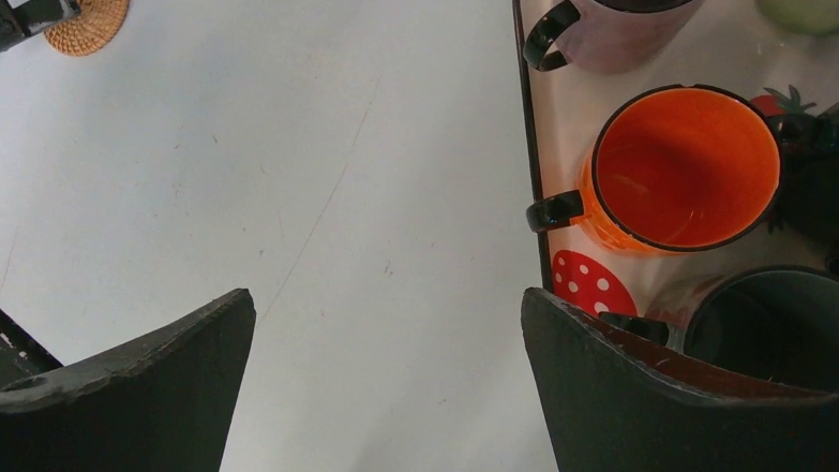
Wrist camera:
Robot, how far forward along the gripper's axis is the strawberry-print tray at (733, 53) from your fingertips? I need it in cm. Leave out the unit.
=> 21.7
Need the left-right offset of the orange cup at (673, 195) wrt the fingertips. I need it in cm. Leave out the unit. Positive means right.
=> 19.1
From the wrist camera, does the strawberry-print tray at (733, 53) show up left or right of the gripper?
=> right
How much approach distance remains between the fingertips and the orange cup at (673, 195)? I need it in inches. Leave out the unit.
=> 5.4
